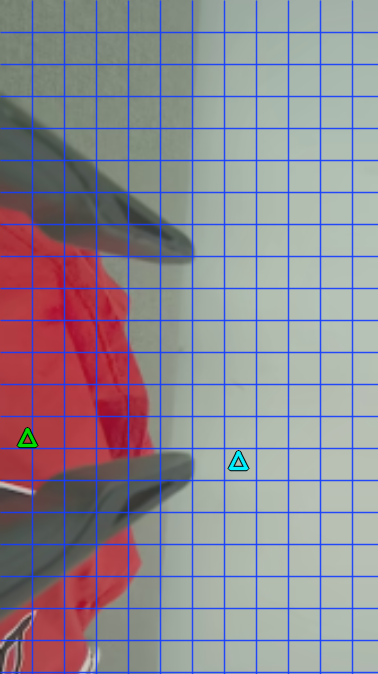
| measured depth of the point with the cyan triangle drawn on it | 61.9 cm |
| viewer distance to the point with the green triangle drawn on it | 24.2 cm |
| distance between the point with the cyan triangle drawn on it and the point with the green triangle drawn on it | 41.9 cm |
